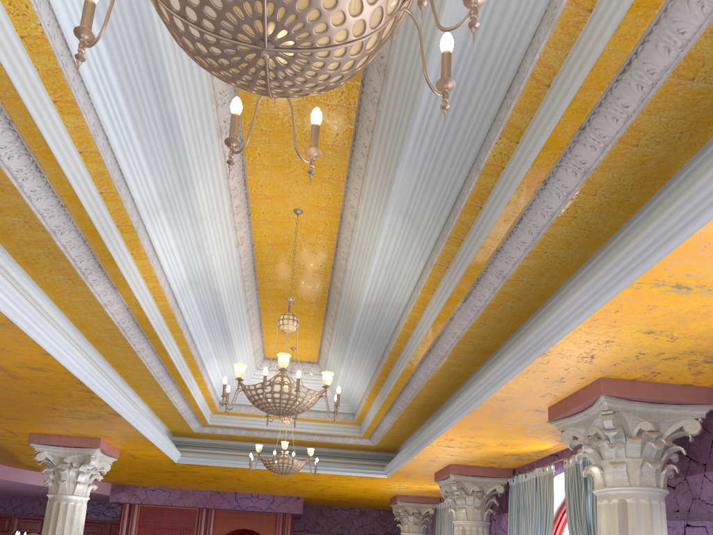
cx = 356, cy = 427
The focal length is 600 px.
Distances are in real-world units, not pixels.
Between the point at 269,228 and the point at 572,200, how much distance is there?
11.5ft

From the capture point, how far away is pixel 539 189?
11.9 ft

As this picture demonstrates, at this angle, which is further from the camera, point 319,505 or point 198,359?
point 319,505

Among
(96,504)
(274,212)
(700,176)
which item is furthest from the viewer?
(96,504)

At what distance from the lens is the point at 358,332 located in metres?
7.56

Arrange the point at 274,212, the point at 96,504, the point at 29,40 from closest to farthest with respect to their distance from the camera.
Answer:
the point at 29,40 < the point at 274,212 < the point at 96,504

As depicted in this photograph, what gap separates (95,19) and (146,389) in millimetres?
5557

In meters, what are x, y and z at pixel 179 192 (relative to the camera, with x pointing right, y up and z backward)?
(-1.43, 1.91, -4.83)

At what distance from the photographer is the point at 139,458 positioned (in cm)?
1082

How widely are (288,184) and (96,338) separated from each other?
105 inches

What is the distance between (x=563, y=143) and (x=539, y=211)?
1.85ft

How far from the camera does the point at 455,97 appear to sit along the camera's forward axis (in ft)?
12.0

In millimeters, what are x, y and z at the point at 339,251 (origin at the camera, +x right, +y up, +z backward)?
(-184, 1902, -6421)

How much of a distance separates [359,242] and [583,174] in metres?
2.76

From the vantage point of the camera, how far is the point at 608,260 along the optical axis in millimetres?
3497

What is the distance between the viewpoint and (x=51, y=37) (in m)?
3.06

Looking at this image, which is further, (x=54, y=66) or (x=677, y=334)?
(x=677, y=334)

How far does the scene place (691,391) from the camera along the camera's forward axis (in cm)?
509

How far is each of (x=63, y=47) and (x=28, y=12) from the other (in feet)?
1.07

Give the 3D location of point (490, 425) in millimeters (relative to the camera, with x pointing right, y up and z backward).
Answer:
(1552, 30, -6906)

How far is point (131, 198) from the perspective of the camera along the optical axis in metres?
4.61

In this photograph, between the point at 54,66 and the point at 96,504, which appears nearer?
the point at 54,66

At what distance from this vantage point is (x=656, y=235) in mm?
3058
